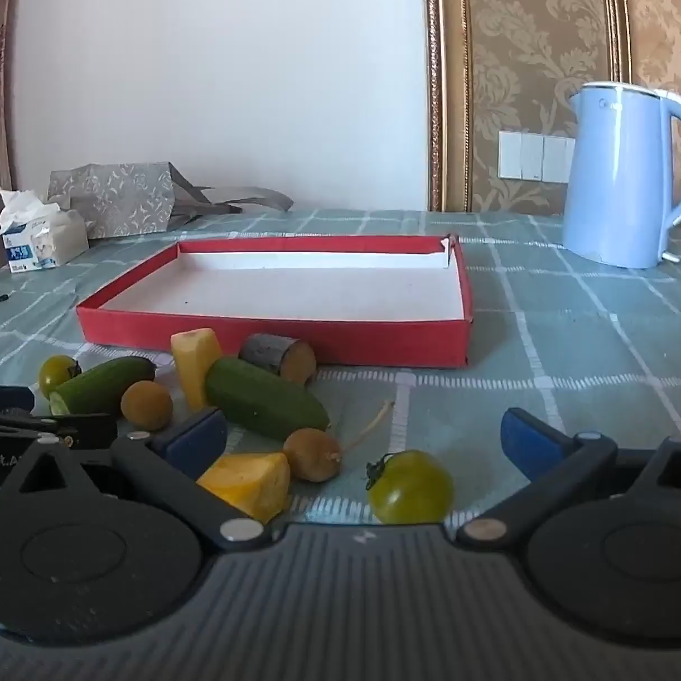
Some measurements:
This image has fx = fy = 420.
Prompt: If you sort the small brown round fruit at pixel (312, 453) and the light blue kettle by negative x ascending, which is at index 0, the small brown round fruit at pixel (312, 453) or the light blue kettle?
Response: The light blue kettle

Prompt: False or true: from the camera, it is false that the light blue kettle is right of the small brown round fruit at pixel (312, 453)?
Response: False

Prompt: Were both items moved onto the same ray from the camera without changing their distances, which would be the occluded one, the small brown round fruit at pixel (312, 453) or the light blue kettle?
Response: The light blue kettle

